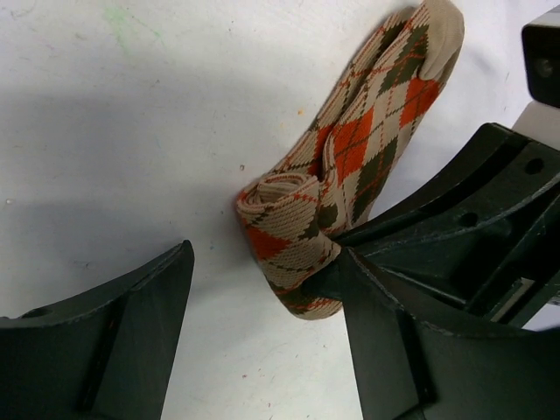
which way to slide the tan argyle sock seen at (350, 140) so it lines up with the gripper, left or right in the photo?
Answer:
left
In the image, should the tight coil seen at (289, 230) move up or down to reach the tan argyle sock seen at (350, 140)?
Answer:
up
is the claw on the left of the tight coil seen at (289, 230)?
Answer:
yes
